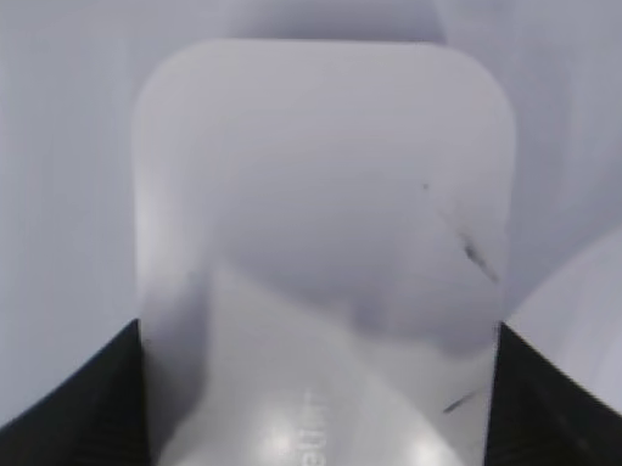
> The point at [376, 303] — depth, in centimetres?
Roughly 9.8cm from the viewpoint.
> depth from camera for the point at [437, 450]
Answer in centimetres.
Looks like 10.5cm.
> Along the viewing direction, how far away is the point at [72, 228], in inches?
It's roughly 4.9in from the lens.
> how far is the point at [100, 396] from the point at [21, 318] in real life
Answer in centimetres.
It comes to 5.5cm.
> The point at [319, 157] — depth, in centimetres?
The camera is 9.2cm from the point at [319, 157].
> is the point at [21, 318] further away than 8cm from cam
Yes
